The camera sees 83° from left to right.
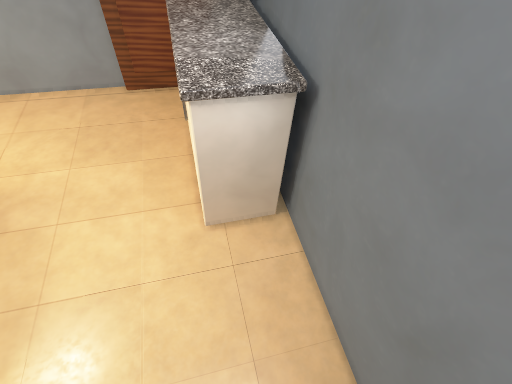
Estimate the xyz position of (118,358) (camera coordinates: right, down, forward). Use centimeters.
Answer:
(-63.5, 76.9, 133.2)

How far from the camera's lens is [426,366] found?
85.3 cm

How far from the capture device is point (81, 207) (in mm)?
1875

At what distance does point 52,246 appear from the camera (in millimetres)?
1683

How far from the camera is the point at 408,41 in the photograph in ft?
2.420

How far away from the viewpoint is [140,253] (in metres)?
1.685

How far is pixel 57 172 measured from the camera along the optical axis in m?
2.062

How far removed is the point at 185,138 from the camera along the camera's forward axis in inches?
94.01

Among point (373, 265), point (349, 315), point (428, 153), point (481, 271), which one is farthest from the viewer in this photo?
point (349, 315)

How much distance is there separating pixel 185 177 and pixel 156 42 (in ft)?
4.381

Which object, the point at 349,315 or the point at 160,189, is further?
the point at 160,189

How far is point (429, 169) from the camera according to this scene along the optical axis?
2.406 feet

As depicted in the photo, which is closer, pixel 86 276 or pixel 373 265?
pixel 373 265

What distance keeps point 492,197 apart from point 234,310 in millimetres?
1248

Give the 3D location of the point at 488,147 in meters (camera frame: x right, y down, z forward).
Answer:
(0.468, -0.090, 0.581)

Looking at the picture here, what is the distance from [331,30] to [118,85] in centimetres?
243.7

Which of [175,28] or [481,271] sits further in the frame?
[175,28]

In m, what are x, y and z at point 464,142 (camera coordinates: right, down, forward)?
(0.455, -0.108, 0.629)

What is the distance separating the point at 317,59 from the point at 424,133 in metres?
0.666

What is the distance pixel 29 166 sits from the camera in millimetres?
2085

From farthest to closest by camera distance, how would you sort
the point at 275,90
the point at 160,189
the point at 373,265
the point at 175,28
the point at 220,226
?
1. the point at 160,189
2. the point at 220,226
3. the point at 175,28
4. the point at 275,90
5. the point at 373,265

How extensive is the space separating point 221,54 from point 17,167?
178.5cm

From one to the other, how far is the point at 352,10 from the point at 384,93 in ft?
1.054
